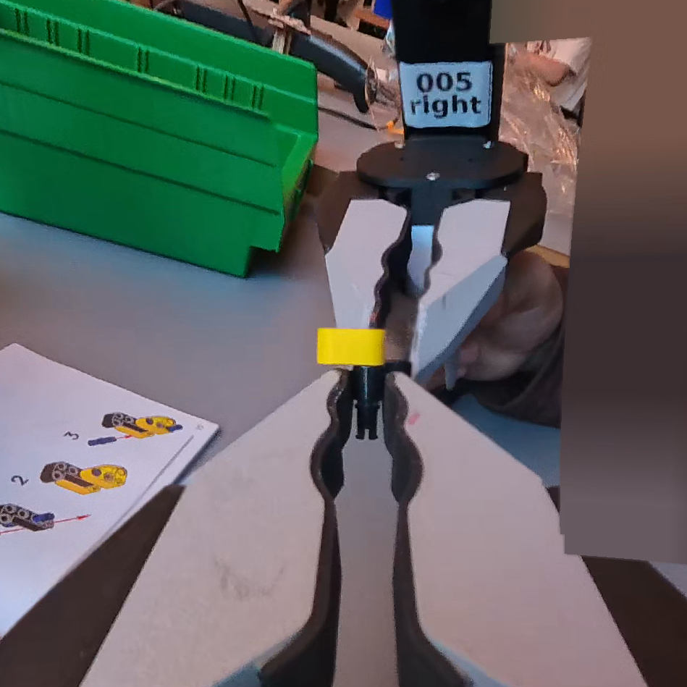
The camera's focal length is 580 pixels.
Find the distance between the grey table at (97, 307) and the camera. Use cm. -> 32.3 cm
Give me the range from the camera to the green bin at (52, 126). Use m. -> 0.350 m
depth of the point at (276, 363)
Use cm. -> 32.1 cm
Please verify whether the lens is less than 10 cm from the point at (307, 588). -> yes
